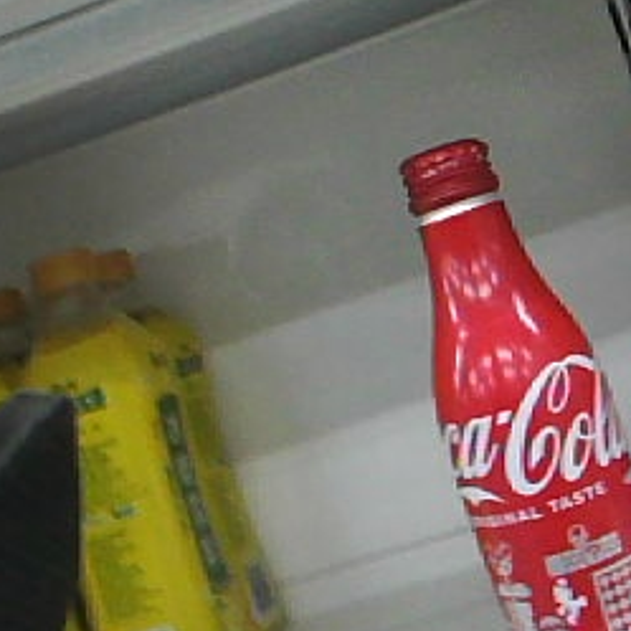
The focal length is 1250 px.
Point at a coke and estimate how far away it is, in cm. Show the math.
Pixel: (548, 495)
Endpoints: (457, 492), (623, 439)
Apparent size = sqrt((623 - 457)**2 + (492 - 439)**2) = 174 px
Actual size ~ 5.2 cm
Depth = focal length * actual size / apparent size = 1250 * 5.2 / 174 = 37.4 cm
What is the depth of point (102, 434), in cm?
55.3
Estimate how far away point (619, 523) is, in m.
0.367
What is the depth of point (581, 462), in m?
0.365
